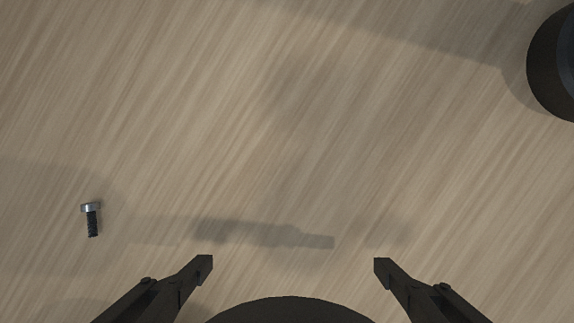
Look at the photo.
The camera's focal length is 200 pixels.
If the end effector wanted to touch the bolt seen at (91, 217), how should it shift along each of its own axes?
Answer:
left 6.2 inches, up 0.9 inches, forward 0.7 inches
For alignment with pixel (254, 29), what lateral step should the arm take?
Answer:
left 1.2 inches
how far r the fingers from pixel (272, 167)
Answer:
about 2.7 inches
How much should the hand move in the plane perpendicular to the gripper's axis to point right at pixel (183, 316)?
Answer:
left 3.5 inches, down 2.4 inches
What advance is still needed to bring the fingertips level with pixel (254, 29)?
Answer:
about 1.0 inches
